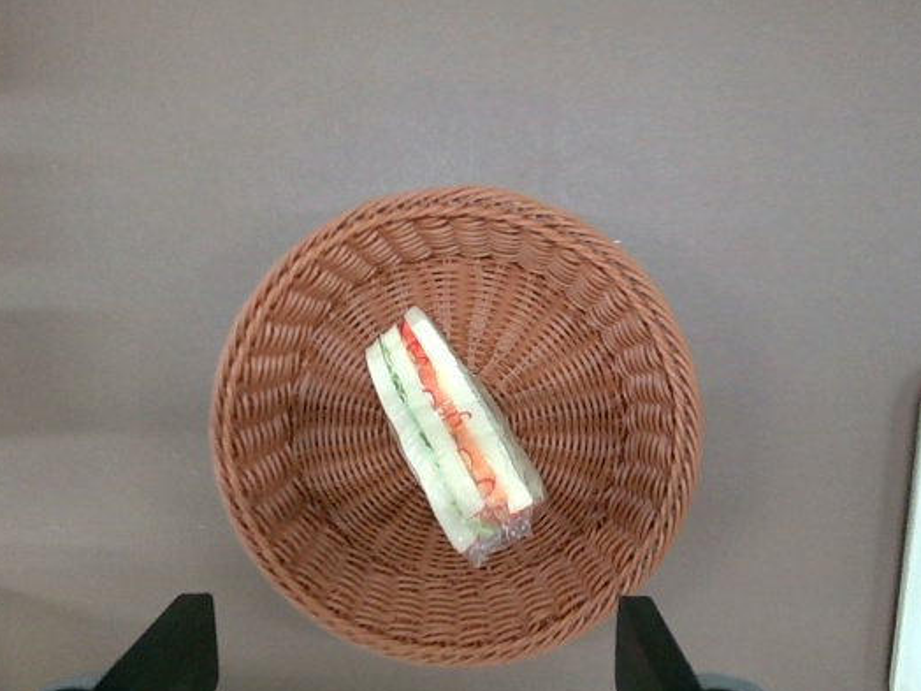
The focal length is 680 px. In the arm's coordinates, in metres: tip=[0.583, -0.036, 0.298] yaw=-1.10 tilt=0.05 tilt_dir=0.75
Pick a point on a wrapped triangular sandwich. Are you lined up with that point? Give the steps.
Wrapped triangular sandwich: pixel (449, 431)
Spot straight below the gripper: (452, 440)
Offset right in the image ≈ -0.002 m
Offset up in the image ≈ 0.003 m
Image right, in the arm's axes = (cos(yaw), sin(yaw)) = (cos(-1.10), sin(-1.10)) = (0.454, -0.891)
Image up, in the arm's axes = (-sin(yaw), cos(yaw)) = (0.891, 0.454)
Move = offset right * image right + offset up * image up = -0.002 * (0.454, -0.891) + 0.003 * (0.891, 0.454) = (0.002, 0.003) m
Goal = tip + move = (0.583, -0.036) + (0.002, 0.003) = (0.585, -0.033) m
Length of the move = sqrt(0.002^2 + 0.003^2) = 0.004 m
Lined up (within 0.02 m)? 0.004 < 0.02, so yes
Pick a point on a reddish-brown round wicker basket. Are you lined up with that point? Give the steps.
Reddish-brown round wicker basket: pixel (283, 466)
Spot straight below the gripper: (452, 440)
Offset right in the image ≈ -0.115 m
Offset up in the image ≈ -0.032 m
Image right, in the arm's axes = (cos(yaw), sin(yaw)) = (cos(-1.10), sin(-1.10)) = (0.454, -0.891)
Image up, in the arm's axes = (-sin(yaw), cos(yaw)) = (0.891, 0.454)
Move = offset right * image right + offset up * image up = -0.115 * (0.454, -0.891) + (-0.032) * (0.891, 0.454) = (-0.081, 0.088) m
Goal = tip + move = (0.583, -0.036) + (-0.081, 0.088) = (0.502, 0.052) m
Length of the move = sqrt((-0.081)^2 + 0.088^2) = 0.120 m
Lined up (within 0.02 m)? 0.120 >= 0.02, so no
